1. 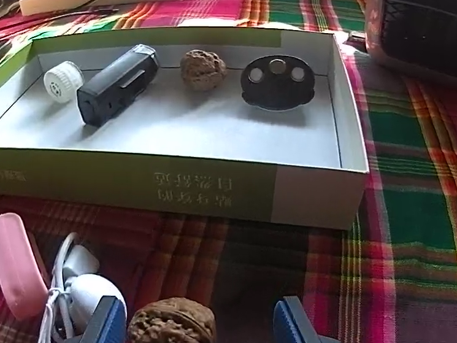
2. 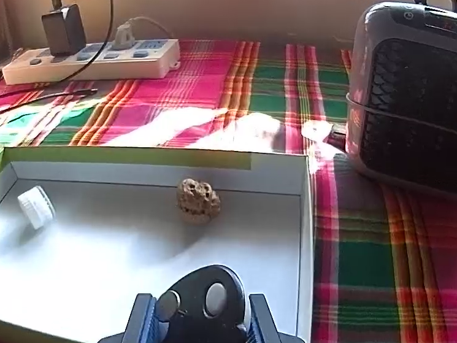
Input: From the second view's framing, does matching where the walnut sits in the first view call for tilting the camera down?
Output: yes
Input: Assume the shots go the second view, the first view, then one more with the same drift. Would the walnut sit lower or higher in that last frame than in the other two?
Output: higher
